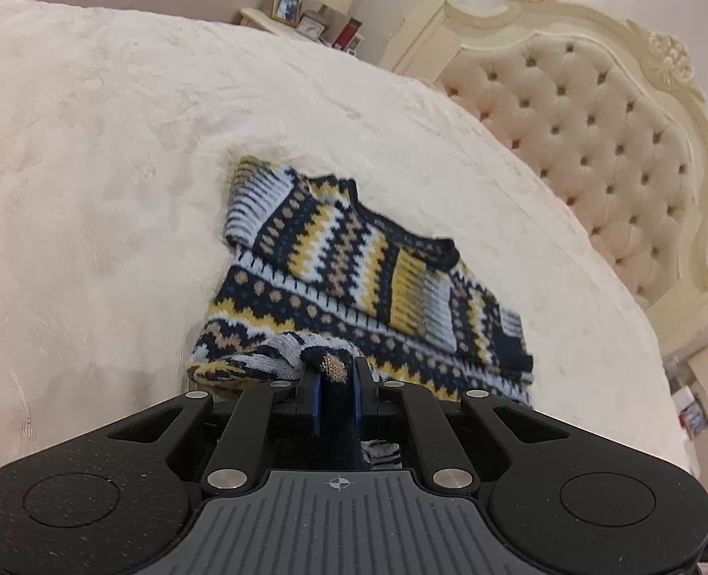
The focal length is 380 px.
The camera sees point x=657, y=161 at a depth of 106 centimeters.
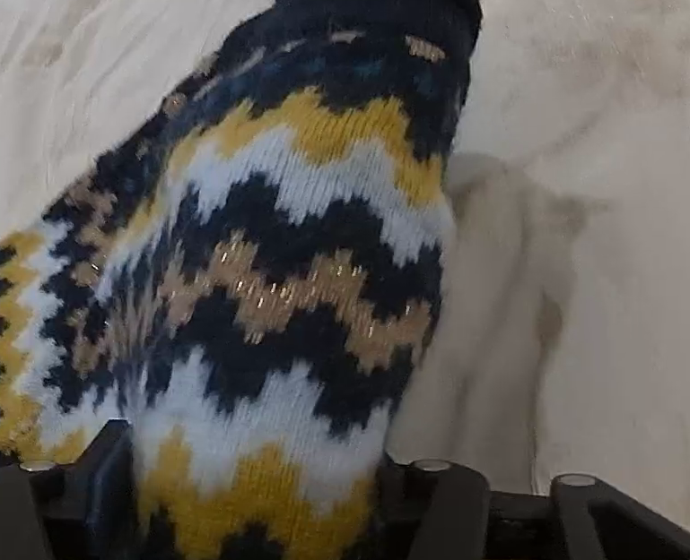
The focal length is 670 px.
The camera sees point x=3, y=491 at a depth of 8 centimeters.
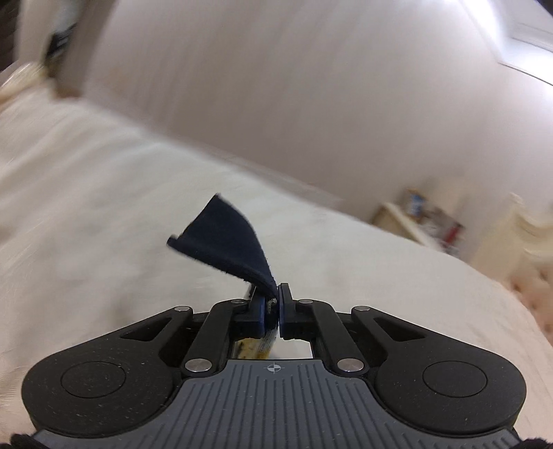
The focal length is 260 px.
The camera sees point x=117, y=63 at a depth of 82 centimeters.
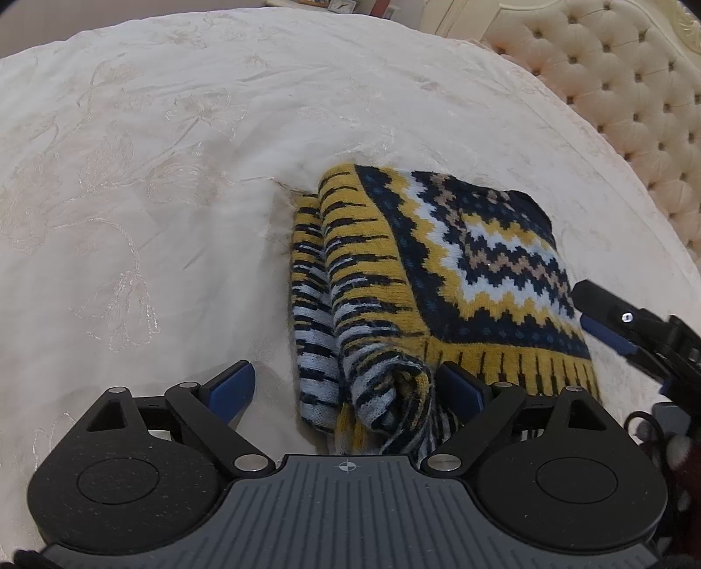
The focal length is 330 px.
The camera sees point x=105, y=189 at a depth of 16 centimeters.
